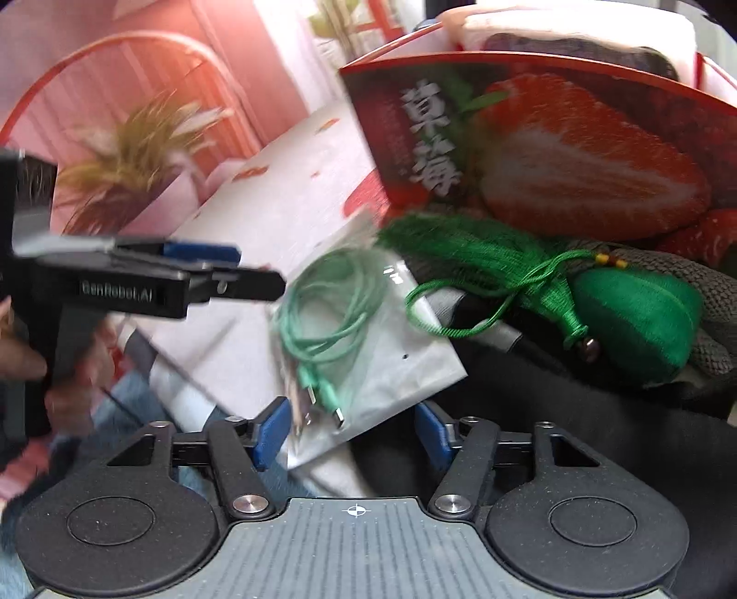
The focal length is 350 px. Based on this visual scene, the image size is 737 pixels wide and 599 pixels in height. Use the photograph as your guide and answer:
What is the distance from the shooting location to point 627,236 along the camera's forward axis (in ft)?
0.513

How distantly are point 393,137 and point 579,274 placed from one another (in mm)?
156

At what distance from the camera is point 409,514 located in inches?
2.35

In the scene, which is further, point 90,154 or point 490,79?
point 90,154

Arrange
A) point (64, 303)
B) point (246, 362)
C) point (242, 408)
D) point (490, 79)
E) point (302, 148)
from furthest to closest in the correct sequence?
point (302, 148) → point (246, 362) → point (242, 408) → point (490, 79) → point (64, 303)

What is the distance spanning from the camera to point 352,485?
0.160m

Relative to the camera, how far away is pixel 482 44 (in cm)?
23.8

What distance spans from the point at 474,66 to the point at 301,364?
0.198 meters

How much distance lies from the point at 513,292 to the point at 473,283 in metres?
0.023

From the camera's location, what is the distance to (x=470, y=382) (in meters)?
0.142

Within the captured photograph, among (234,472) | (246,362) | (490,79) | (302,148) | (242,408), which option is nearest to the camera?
(234,472)

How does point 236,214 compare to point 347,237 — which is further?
point 236,214

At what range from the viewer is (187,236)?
391mm

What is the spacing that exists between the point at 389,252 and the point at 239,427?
13.3cm

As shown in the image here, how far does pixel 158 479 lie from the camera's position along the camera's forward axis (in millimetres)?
63

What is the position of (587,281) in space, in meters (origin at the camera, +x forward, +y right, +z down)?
(0.121, 0.100, -0.017)

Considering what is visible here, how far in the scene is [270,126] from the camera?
48.4 centimetres

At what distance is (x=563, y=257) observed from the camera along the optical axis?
0.424 feet

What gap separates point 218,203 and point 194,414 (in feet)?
0.982

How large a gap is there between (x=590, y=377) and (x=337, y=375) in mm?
126

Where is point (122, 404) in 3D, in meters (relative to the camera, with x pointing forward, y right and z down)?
(0.272, -0.224, 0.080)

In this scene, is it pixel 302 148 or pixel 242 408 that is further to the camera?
pixel 302 148

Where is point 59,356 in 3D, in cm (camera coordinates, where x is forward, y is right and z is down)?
(13.0, -15.4, 1.8)
